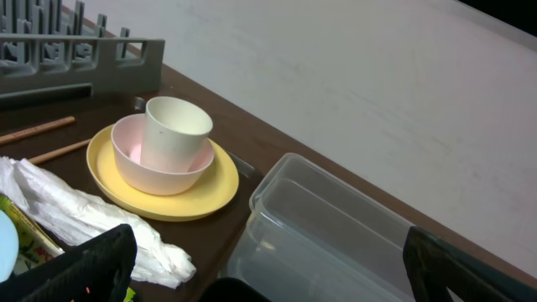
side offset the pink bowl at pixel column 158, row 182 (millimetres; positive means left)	117
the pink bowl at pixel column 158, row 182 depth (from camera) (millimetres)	292
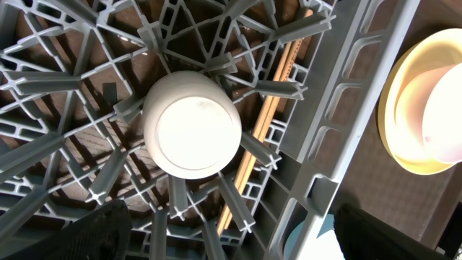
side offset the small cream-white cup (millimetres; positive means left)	22
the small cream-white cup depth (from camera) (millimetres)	132
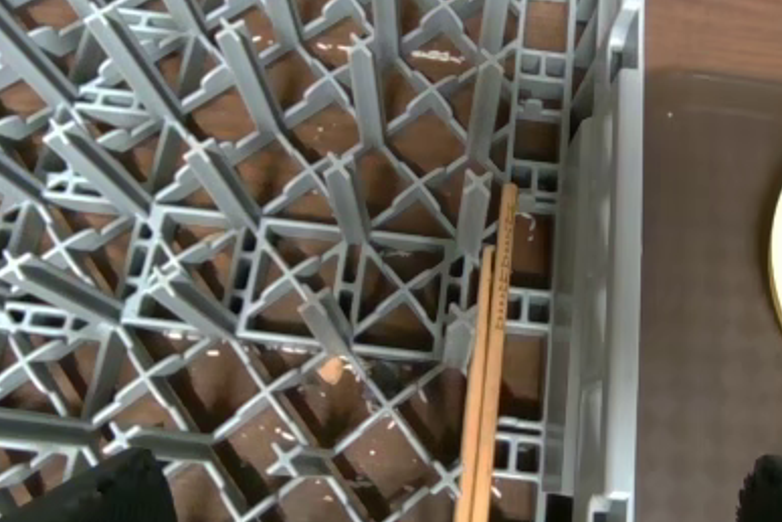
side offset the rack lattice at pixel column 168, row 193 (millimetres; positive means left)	140
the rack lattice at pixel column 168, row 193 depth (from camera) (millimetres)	319
